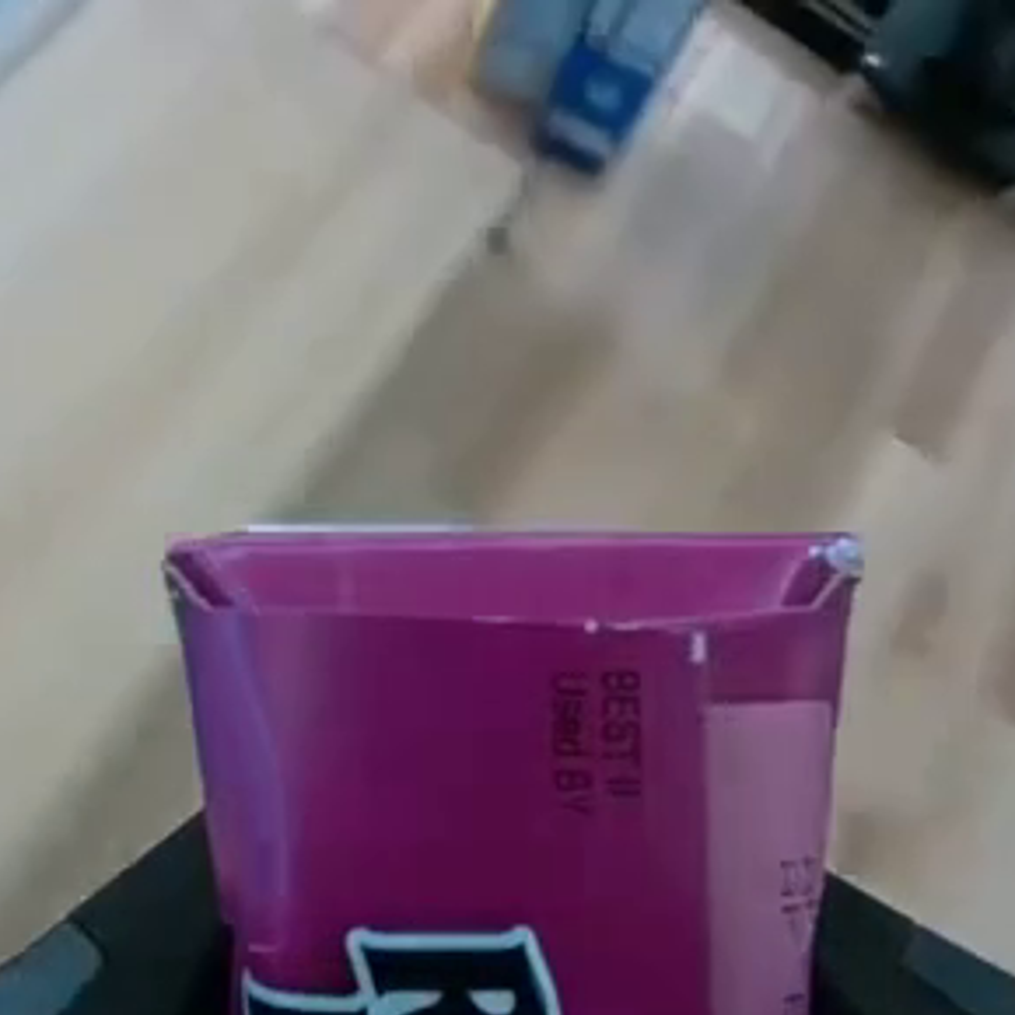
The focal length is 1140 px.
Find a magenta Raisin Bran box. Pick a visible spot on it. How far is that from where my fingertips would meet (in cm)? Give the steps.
Where the fingertips would meet: at (472, 836), depth ≈ 11.0 cm
Magenta Raisin Bran box: at (519, 873), depth ≈ 6.2 cm
Forward = object depth - fingertip depth = 6.2 - 11.0 = -4.8 cm
Right of the fingertips ≈ -0.2 cm
Down from the fingertips ≈ -0.6 cm
Distance = √(forward² + right² + down²) = √((-4.8)² + (-0.2)² + (-0.6)²) = 4.8 cm
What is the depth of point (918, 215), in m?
0.608
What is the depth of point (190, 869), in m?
0.083
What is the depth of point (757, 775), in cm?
6.2
